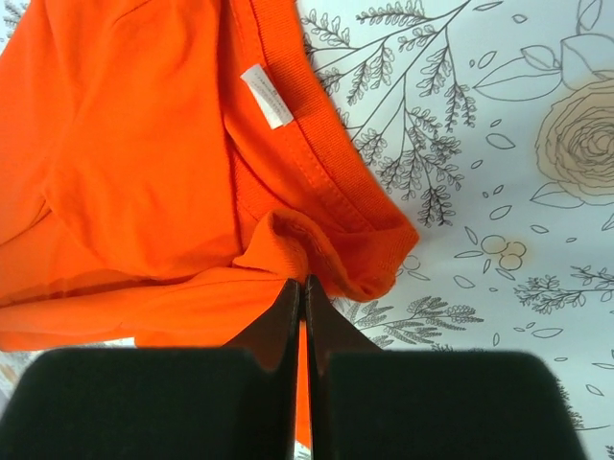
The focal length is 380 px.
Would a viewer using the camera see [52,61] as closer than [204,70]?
No

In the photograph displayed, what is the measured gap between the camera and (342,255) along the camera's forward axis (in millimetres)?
175

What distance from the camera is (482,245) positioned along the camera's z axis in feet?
0.51

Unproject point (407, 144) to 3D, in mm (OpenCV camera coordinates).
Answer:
(40, -36, 152)

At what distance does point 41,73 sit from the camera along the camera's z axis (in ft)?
0.76

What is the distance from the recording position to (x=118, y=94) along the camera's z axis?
203 millimetres

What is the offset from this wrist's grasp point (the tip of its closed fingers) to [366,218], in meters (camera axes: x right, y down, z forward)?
(0.029, -0.027, 0.024)

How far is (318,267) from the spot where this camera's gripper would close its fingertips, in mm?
16

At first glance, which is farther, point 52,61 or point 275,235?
point 52,61

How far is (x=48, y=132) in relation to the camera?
25.8 cm

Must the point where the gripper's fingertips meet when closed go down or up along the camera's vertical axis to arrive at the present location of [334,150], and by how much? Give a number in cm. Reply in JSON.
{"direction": "up", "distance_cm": 5.6}

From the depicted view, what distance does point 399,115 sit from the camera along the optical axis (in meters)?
0.15

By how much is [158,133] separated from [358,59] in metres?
0.12

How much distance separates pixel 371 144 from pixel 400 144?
0.01m

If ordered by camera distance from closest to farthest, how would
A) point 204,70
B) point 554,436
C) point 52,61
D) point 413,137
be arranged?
1. point 554,436
2. point 413,137
3. point 204,70
4. point 52,61

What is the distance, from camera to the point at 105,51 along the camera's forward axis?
189 millimetres

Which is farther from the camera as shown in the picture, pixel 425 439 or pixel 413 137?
pixel 413 137

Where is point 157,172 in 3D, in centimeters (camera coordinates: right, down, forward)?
(-9.0, -3.7, 22.6)

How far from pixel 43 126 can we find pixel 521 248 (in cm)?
29.9

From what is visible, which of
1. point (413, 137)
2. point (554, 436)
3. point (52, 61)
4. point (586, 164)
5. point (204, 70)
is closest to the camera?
point (554, 436)

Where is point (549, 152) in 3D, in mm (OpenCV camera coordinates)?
(84, -28, 129)

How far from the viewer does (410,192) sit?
0.16 meters

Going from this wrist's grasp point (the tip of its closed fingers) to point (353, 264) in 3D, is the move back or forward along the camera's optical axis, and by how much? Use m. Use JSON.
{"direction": "forward", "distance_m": 0.020}

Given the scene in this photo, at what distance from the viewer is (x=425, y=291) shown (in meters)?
0.18

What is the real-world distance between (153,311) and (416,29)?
223 millimetres

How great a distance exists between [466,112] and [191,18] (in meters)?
0.12

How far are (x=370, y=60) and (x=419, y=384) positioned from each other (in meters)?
0.14
